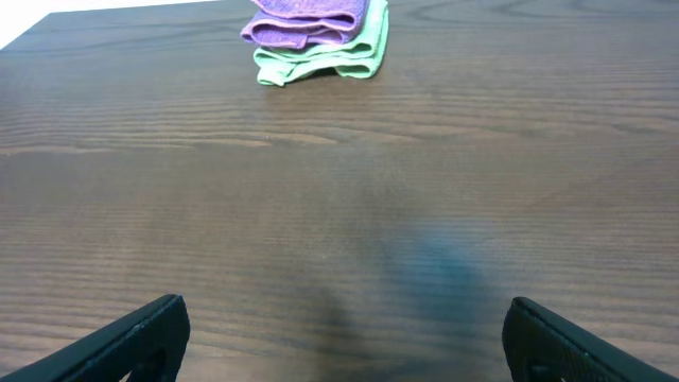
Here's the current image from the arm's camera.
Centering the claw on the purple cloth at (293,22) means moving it two inches left and three inches up.
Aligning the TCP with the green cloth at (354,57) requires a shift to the right.
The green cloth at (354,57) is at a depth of fourteen inches.
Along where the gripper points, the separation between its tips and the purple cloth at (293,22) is twelve inches.
